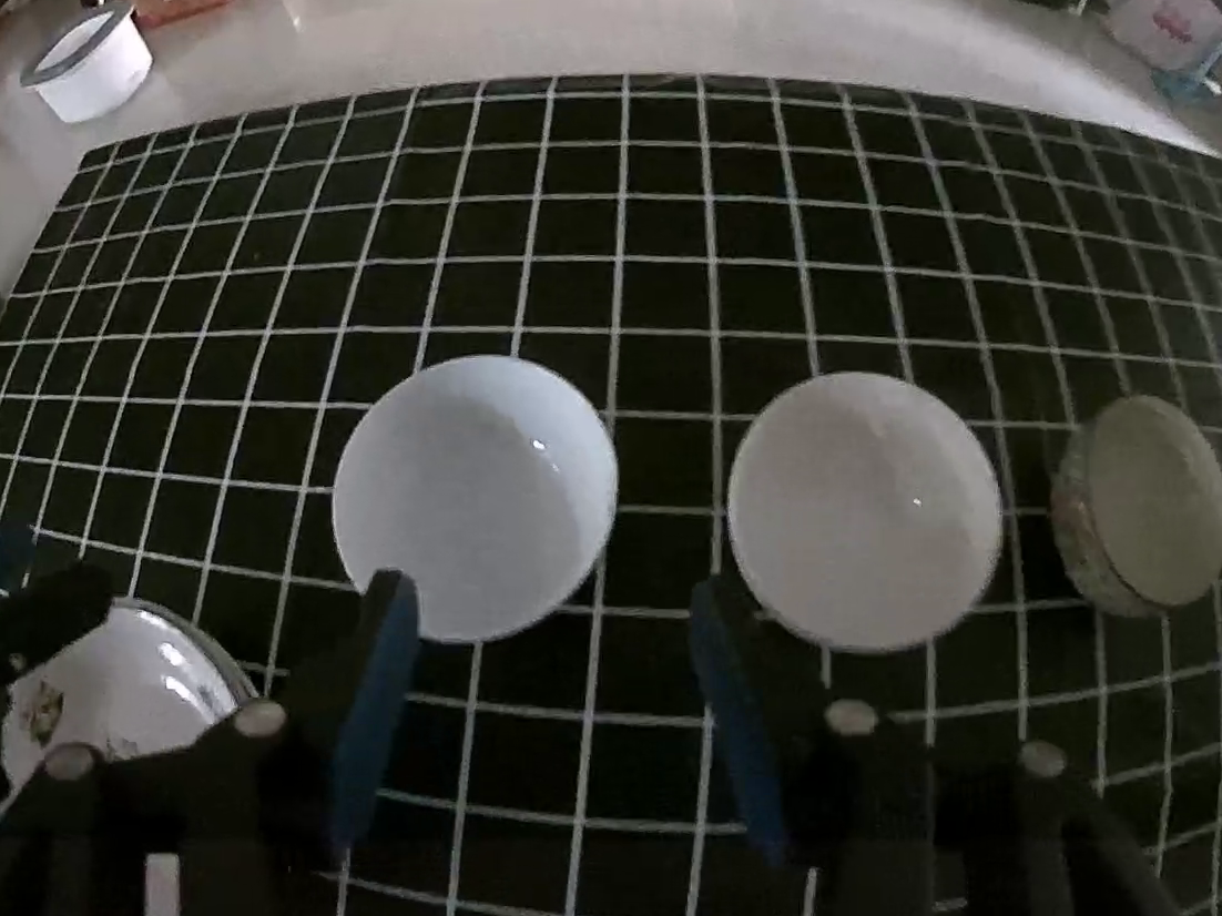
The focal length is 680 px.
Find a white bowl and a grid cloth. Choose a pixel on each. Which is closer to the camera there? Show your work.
White bowl: at (479, 482), depth ≈ 27.6 cm
Grid cloth: at (559, 898), depth ≈ 20.7 cm
Depths: 20.7 < 27.6
Answer: grid cloth
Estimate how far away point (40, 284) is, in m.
0.401
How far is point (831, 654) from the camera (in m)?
0.238
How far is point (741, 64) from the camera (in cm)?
97.1
